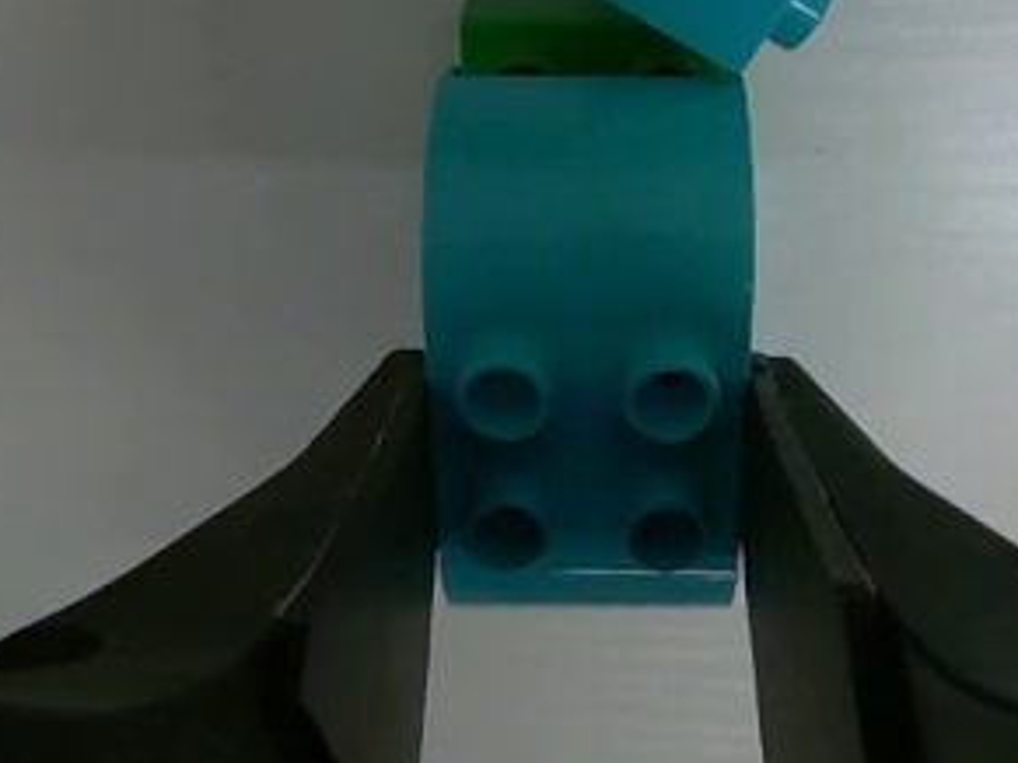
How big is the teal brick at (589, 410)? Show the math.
True span ~ 5.4 cm
Endpoints: (589, 75), (589, 603)
Span in pixels = 603 - 75 = 528 px
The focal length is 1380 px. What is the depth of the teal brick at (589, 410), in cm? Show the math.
Distance = focal length * true span / span in pixels = 1380 * 5.4 / 528 = 14.1 cm
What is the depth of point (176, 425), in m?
0.191
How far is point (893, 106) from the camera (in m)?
0.171
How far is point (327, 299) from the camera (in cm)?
18.3
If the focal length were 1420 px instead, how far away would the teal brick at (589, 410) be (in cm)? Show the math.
Distance = focal length * true span / span in pixels = 1420 * 5.4 / 528 = 14.5 cm
